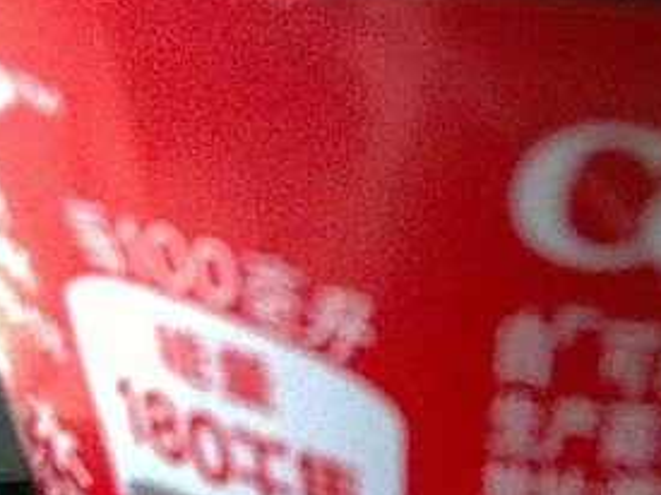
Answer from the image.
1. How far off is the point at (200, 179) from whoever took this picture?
It's 4.4 cm away.
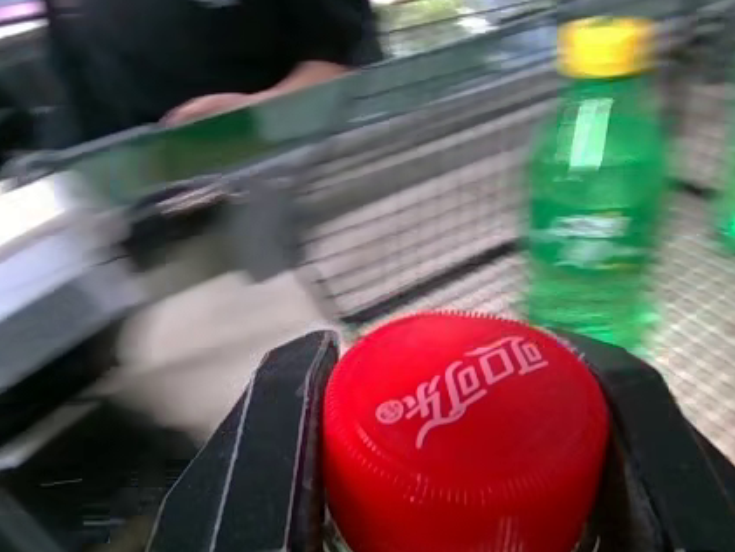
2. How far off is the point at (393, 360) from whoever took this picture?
It's 7.6 cm away.
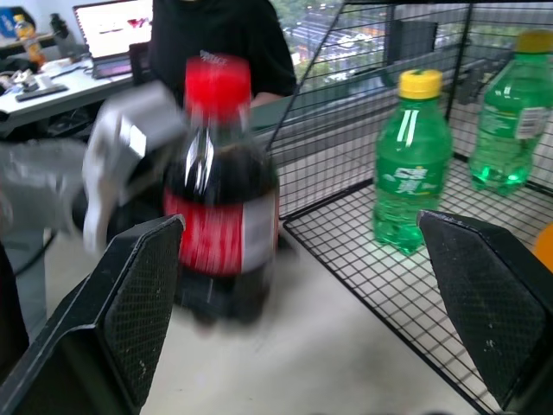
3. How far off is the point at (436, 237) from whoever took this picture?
It's 9.0 cm away.
